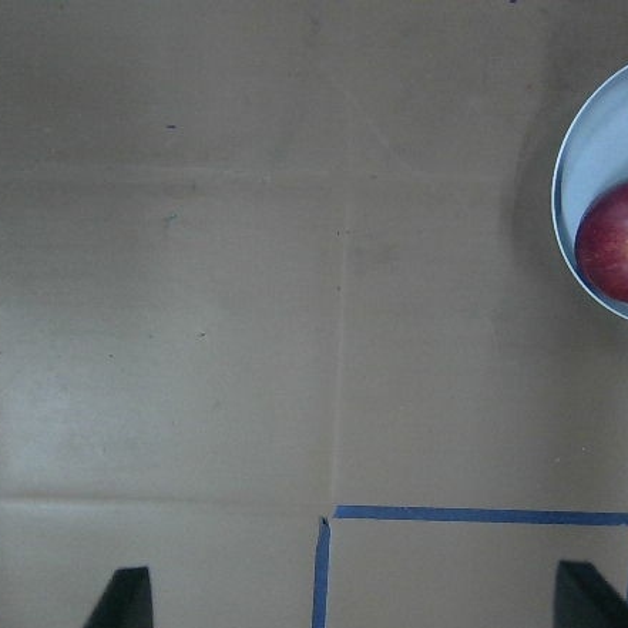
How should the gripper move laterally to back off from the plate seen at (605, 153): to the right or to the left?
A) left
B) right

A

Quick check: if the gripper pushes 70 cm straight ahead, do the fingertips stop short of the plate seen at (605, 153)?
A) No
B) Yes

A

